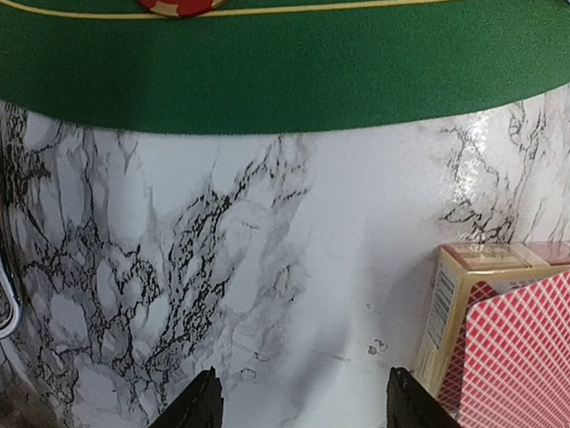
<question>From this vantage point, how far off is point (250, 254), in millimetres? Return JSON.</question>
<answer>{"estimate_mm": 105}</answer>
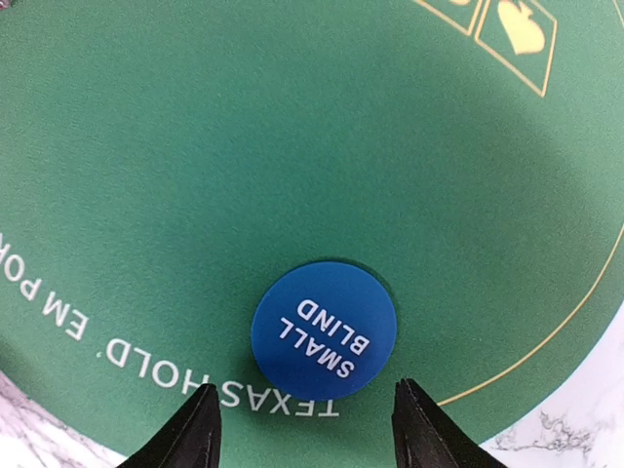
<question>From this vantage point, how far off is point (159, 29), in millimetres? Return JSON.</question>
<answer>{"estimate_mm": 96}</answer>
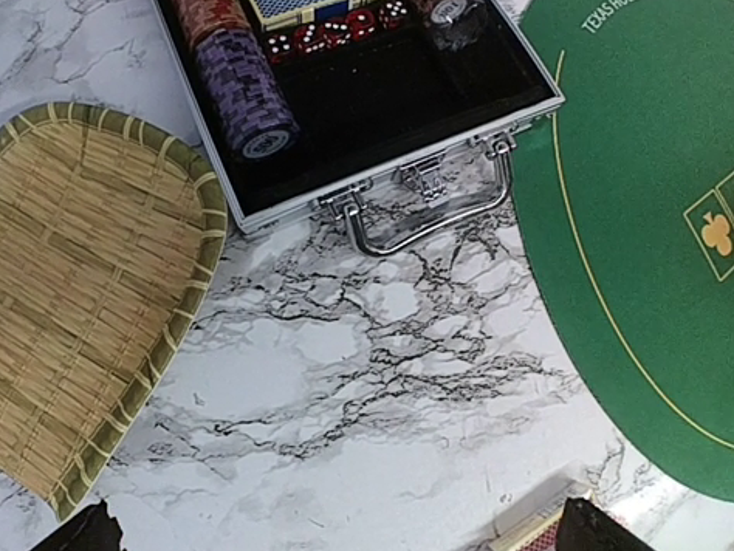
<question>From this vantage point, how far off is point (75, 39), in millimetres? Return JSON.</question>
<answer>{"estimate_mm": 300}</answer>
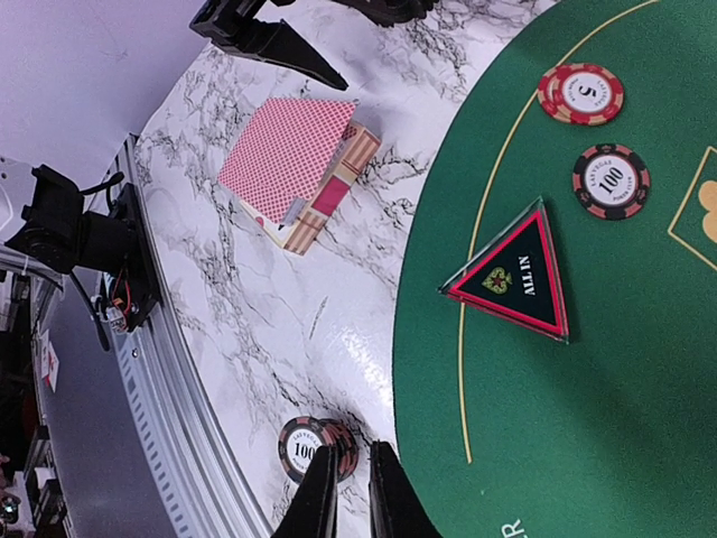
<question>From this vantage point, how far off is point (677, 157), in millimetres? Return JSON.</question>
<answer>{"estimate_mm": 137}</answer>
